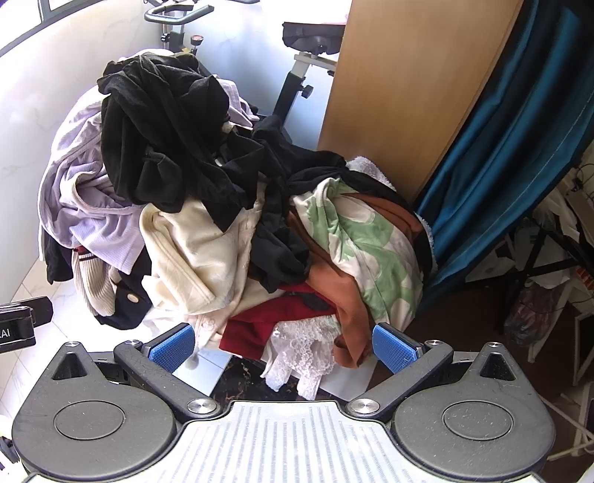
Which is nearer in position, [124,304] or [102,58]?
[124,304]

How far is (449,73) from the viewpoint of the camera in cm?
41.1

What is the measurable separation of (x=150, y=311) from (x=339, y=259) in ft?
1.315

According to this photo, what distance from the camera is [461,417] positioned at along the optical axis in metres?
0.045

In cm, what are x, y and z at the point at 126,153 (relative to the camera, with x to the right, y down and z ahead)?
(-25.5, -17.3, 38.0)

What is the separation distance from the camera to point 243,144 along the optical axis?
18.22 inches

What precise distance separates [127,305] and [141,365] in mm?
542

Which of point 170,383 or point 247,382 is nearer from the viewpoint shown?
point 170,383

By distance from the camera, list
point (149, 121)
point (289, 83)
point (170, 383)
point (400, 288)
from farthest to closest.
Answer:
1. point (289, 83)
2. point (400, 288)
3. point (149, 121)
4. point (170, 383)

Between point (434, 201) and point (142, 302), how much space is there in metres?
0.782

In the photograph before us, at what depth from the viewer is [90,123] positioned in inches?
15.72

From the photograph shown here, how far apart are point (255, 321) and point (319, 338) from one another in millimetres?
131

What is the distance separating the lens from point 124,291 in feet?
1.636

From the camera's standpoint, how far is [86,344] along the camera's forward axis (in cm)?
95.2

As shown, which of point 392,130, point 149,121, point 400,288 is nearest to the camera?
point 149,121

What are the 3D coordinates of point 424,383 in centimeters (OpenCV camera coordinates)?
(4.0, 3.5, 6.5)

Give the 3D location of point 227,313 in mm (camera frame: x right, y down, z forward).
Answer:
(-107, 105, 526)

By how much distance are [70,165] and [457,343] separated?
5.055 feet

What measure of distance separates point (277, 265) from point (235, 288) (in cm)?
11.9

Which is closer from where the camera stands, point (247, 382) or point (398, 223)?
point (398, 223)

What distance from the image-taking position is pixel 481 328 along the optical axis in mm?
1120

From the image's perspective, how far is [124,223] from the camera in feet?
1.483

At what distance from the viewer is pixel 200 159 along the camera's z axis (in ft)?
1.378
